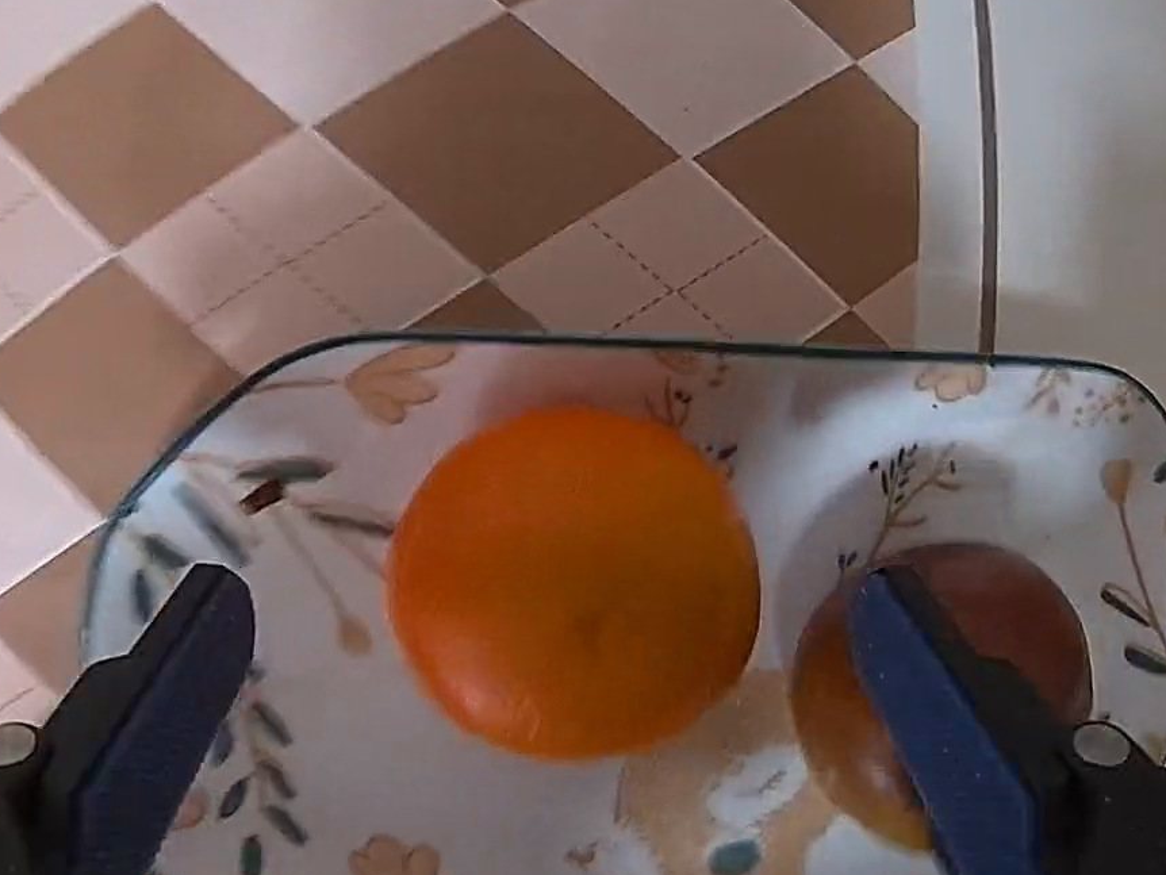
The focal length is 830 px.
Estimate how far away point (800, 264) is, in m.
0.183
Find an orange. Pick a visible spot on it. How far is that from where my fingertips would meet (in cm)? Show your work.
Where the fingertips would meet: pixel (546, 553), depth ~ 13.1 cm
Orange: pixel (571, 578), depth ~ 12.0 cm
Ahead = object depth - fingertip depth = 12.0 - 13.1 = -1.1 cm
Right of the fingertips ~ 0.4 cm
Down from the fingertips ~ 0.1 cm
Total distance = sqrt(ahead**2 + right**2 + down**2) = sqrt((-1.1)**2 + 0.4**2 + 0.1**2) = 1.2 cm
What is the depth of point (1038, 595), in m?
0.132
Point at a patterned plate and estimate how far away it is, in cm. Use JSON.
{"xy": [1139, 488], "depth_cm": 17.3}
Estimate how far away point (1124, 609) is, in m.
0.180
